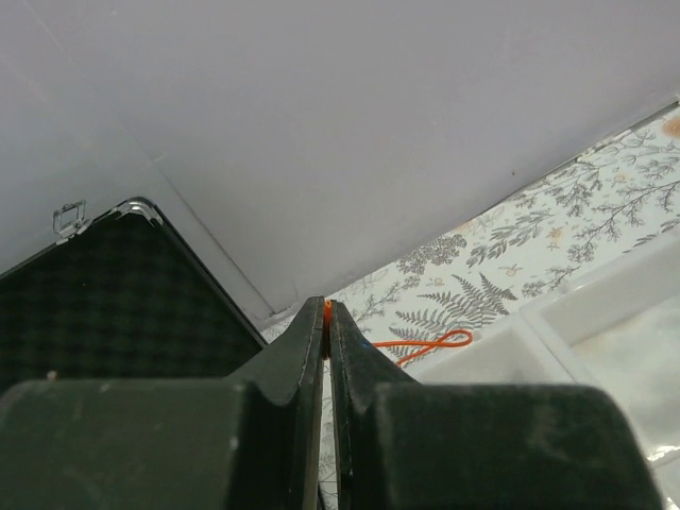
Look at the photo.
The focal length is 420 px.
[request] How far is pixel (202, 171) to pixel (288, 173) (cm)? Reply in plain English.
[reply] About 8.0 centimeters.
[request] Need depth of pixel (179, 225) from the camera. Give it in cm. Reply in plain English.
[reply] Maybe 40.6 centimeters.
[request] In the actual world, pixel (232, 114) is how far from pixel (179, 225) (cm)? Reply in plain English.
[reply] I'd say 12.3 centimeters.
